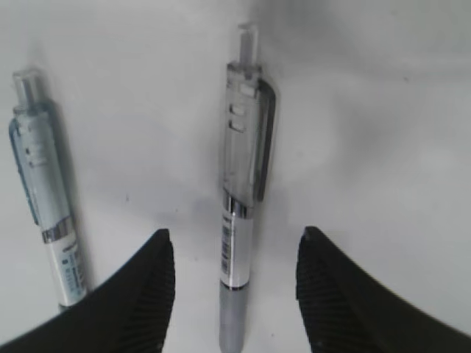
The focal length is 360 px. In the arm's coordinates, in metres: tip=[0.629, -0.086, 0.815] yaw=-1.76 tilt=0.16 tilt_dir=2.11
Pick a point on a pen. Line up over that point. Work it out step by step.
Pen: pixel (242, 221)
Going straight down, the gripper lands at: (236, 218)
Offset right in the picture ≈ 0.001 m
Offset up in the picture ≈ -0.002 m
Picture right, in the arm's axes = (cos(yaw), sin(yaw)) = (cos(-1.76), sin(-1.76)) = (-0.188, -0.982)
Picture up, in the arm's axes = (-sin(yaw), cos(yaw)) = (0.982, -0.188)
Move = offset right × picture right + offset up × picture up = 0.001 × (-0.188, -0.982) + (-0.002) × (0.982, -0.188) = (-0.002, -0.001) m
Target = tip + move = (0.629, -0.086) + (-0.002, -0.001) = (0.627, -0.087) m
Distance to move = √((-0.002)² + (-0.001)²) = 0.002 m
Already lined up (within 0.02 m)? 0.002 < 0.02, so yes
